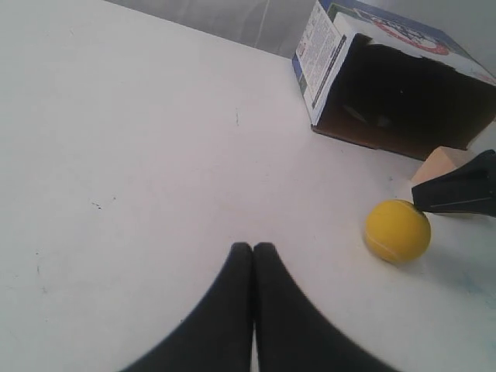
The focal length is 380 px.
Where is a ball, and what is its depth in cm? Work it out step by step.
Location: (397, 228)
Opposite edges: (397, 200), (397, 262)
Apparent size = 262 - 200 = 62 px
Actual size ≈ 5.7 cm
Depth = focal length * actual size / apparent size = 380 * 5.7 / 62 = 34.9 cm
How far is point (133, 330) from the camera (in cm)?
25.0
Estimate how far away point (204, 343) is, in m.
0.067
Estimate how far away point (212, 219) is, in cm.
35.1
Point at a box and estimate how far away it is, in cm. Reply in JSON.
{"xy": [388, 83], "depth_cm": 49.7}
